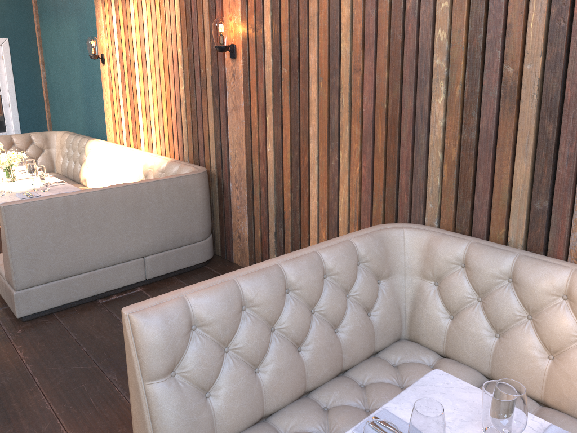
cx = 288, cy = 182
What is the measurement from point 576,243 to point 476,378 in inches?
30.3

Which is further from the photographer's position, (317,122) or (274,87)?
(274,87)

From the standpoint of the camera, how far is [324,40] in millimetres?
3224

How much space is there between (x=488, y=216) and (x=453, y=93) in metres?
0.66

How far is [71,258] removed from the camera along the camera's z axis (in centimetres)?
362

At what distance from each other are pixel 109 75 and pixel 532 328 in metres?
5.29

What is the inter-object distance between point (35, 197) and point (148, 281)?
4.01ft

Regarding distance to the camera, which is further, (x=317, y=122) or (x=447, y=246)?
(x=317, y=122)

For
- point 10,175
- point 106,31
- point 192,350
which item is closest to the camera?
point 192,350

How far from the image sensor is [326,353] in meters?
2.28

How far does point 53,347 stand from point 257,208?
1.75 metres

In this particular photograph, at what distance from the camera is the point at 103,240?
12.3 feet

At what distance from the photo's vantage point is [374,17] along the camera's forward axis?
2.89 m

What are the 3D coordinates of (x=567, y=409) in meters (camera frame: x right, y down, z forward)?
(1.15, 0.94, 2.07)

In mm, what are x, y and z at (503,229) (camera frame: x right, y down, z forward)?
(1079, 235, 2503)

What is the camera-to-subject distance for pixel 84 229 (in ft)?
12.0

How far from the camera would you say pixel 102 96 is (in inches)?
252

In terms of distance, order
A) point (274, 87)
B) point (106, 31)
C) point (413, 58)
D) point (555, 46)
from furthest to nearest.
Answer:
point (106, 31) > point (274, 87) > point (413, 58) > point (555, 46)

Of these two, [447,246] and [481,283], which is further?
[447,246]

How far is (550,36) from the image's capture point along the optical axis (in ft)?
7.20

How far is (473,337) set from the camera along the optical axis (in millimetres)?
2366

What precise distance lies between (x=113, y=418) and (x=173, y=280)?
168 cm

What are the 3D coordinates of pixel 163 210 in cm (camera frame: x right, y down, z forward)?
(-102, 22, 404)
